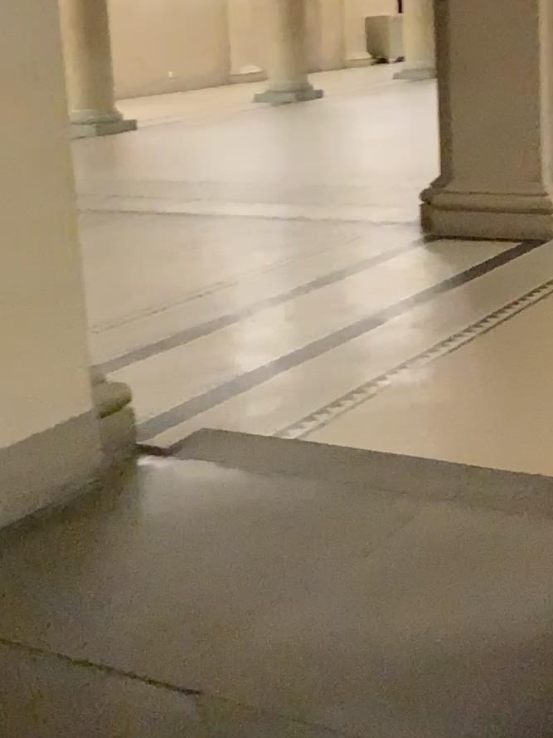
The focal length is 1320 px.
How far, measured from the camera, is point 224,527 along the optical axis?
337 centimetres

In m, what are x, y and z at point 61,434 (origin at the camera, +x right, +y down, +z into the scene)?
(-0.57, 0.17, 3.57)

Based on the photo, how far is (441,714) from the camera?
2471mm

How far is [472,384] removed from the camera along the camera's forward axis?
4331mm

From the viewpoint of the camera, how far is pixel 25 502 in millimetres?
3450

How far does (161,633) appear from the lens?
2.85m

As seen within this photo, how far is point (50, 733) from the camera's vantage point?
248cm

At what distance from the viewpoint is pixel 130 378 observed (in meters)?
4.47

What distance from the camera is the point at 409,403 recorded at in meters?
4.20

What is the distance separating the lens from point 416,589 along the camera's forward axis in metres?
2.97
